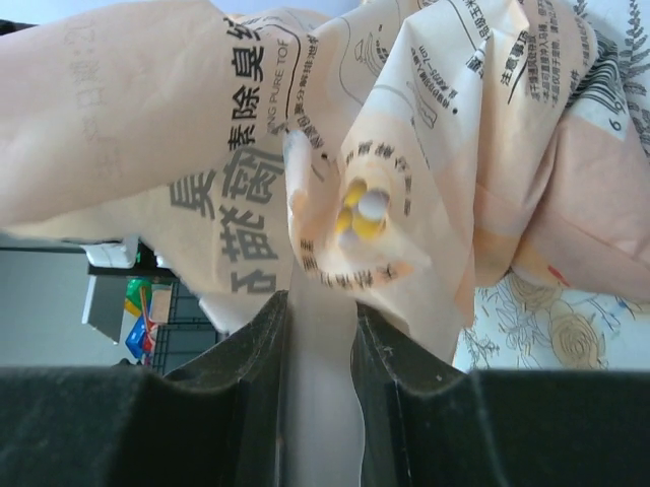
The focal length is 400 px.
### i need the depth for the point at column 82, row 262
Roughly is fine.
about 2.94 m

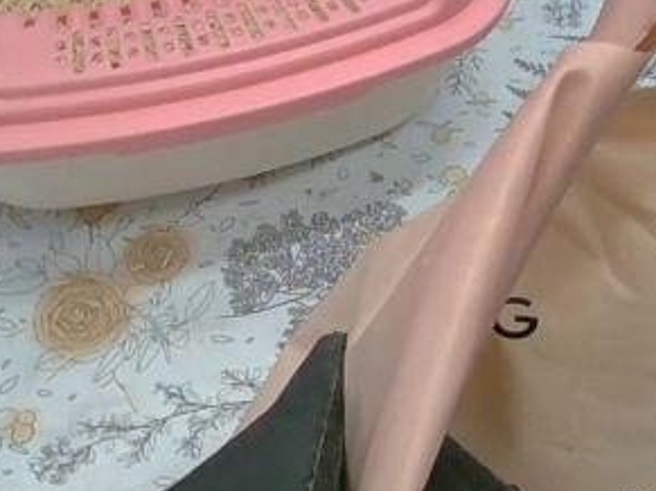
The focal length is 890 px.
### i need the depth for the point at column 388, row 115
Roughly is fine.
about 0.40 m

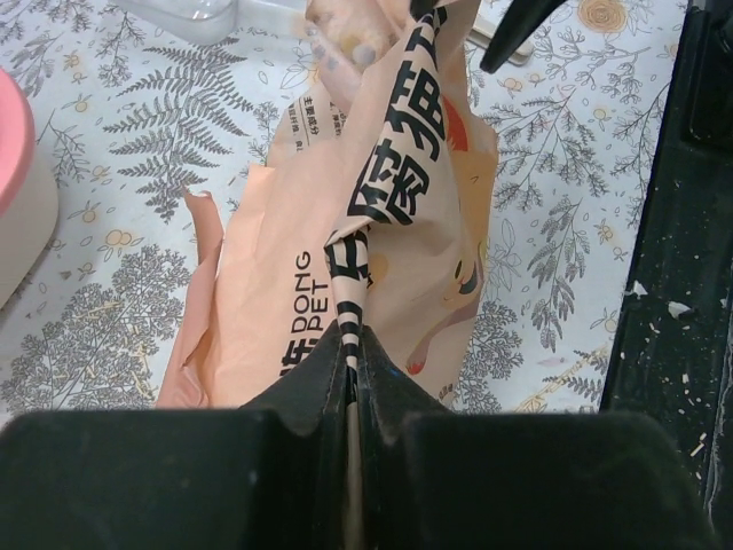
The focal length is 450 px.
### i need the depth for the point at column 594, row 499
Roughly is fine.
about 0.03 m

